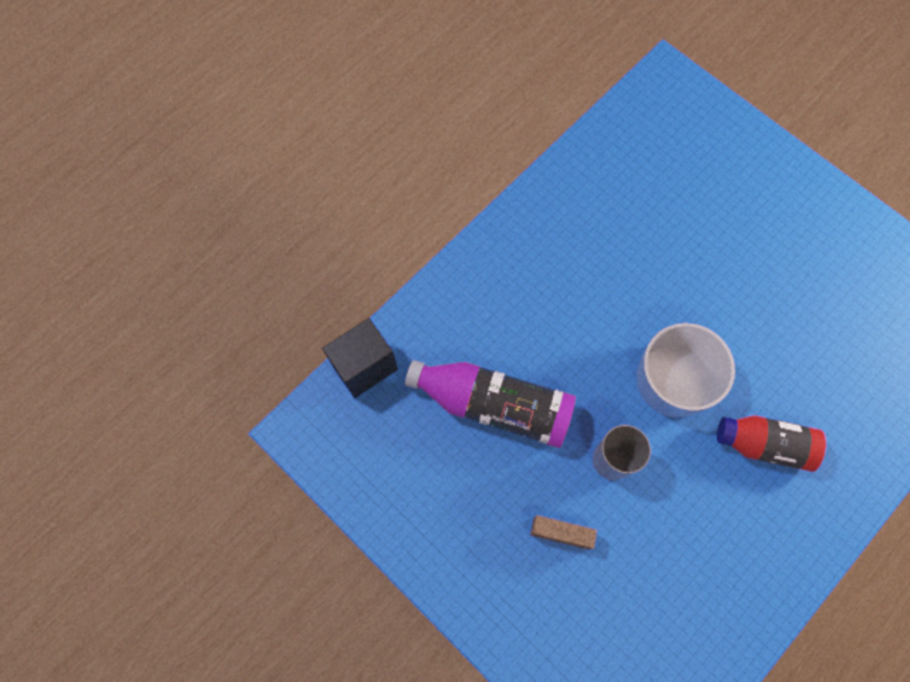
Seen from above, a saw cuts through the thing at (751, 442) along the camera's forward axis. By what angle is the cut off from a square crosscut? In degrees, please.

13

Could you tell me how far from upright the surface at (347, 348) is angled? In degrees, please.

90

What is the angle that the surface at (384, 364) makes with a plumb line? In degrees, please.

1

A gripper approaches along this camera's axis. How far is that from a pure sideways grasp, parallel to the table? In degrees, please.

72

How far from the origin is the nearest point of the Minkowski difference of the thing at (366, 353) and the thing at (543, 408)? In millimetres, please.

18

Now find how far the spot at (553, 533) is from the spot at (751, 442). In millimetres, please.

234

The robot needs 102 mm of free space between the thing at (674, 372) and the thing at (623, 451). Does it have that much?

no

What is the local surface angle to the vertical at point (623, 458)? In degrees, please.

89

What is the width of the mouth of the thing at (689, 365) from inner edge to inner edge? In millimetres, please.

91

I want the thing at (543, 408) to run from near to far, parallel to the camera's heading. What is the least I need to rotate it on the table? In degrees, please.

71

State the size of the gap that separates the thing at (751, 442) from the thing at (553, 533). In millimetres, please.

169

